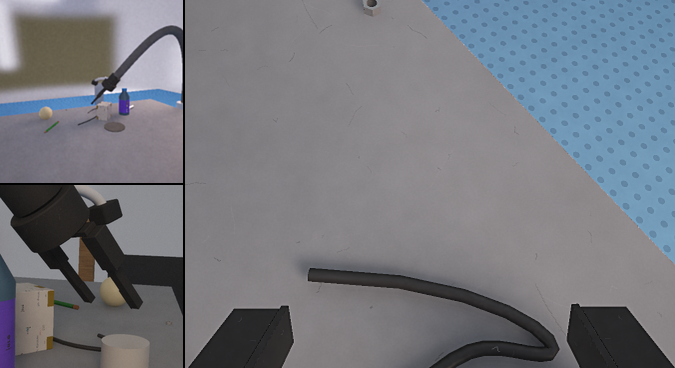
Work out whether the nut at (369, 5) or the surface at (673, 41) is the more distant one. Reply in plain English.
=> My answer is the surface at (673, 41).
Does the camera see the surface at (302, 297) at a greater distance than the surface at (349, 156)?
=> No.
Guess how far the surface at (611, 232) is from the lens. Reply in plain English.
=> Somewhere near 6.9 inches.
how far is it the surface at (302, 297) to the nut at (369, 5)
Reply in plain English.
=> It's about 6.5 inches.
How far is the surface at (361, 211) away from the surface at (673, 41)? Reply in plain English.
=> About 71.4 inches.
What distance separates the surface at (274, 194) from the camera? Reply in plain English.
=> Somewhere near 6.7 inches.
